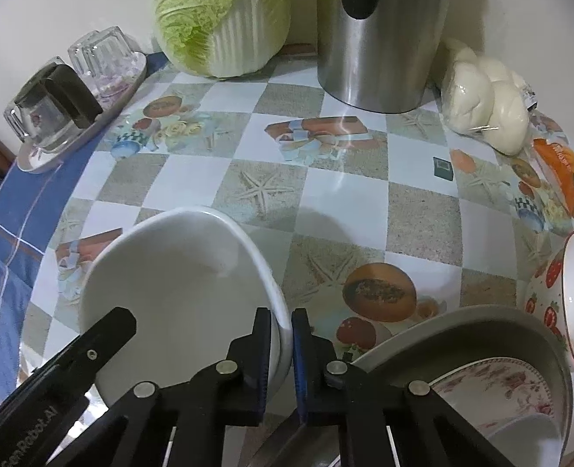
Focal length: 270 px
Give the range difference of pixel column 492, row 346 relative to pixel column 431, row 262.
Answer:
-7.7 cm
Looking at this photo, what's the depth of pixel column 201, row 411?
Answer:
5.5 cm
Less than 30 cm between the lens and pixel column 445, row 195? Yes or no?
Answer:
yes
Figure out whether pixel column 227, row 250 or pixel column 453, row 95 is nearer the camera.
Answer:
pixel column 227, row 250
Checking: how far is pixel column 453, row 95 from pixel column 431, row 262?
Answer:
16.5 cm
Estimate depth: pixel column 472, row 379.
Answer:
9.7 cm
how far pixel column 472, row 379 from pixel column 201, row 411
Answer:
12.8 cm
